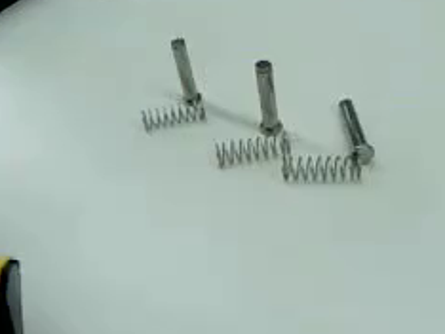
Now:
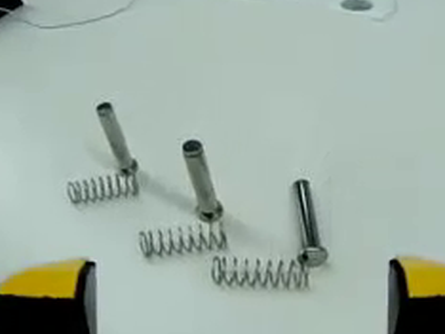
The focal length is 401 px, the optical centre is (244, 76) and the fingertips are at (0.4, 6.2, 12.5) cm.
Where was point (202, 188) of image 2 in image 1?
[267, 107]
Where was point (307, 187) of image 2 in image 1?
[351, 106]
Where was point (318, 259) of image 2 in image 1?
[367, 156]
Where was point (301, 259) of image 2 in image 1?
[353, 156]
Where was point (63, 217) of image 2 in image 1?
[139, 140]
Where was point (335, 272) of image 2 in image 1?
[382, 171]
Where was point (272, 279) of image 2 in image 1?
[331, 173]
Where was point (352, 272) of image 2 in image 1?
[396, 177]
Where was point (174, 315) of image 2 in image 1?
[249, 208]
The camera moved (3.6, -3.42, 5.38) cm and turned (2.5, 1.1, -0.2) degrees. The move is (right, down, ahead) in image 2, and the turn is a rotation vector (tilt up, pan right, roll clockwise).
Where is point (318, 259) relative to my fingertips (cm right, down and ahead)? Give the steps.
In image 1: (367, 156)
Lens distortion: too large to triangulate
Estimated depth ≈ 19.7 cm
Right of the camera ≈ 4.0 cm
Down from the camera ≈ 9.8 cm
From the fingertips = (right, down, depth) - fingertips = (4.0, 9.8, 19.7) - (0.4, 6.2, 12.5) = (3.6, 3.6, 7.2) cm
Is that point where the fingertips would close? no
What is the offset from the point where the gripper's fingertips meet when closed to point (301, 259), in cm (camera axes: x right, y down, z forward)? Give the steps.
In image 1: (353, 156)
Lens distortion: too large to triangulate
Estimated depth ≈ 19.5 cm
Right of the camera ≈ 3.0 cm
Down from the camera ≈ 9.7 cm
From the fingertips = (right, down, depth) - fingertips = (3.0, 9.7, 19.5) - (0.4, 6.2, 12.5) = (2.6, 3.5, 7.0) cm
Is that point where the fingertips would close? no
